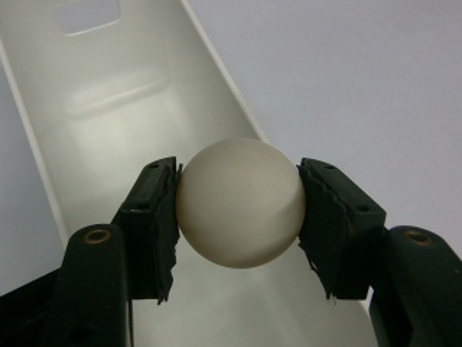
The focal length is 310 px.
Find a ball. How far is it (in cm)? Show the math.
Location: (240, 198)
Edge pixels: (176, 203), (303, 203)
Size in pixels = 303 - 176 = 127 px
Real size ~ 3.7 cm
Distance from the camera = focal length * real size / size in pixels = 310 * 3.7 / 127 = 9.0 cm
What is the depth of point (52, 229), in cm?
21.6
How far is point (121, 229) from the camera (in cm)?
7.4
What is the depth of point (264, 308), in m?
0.202
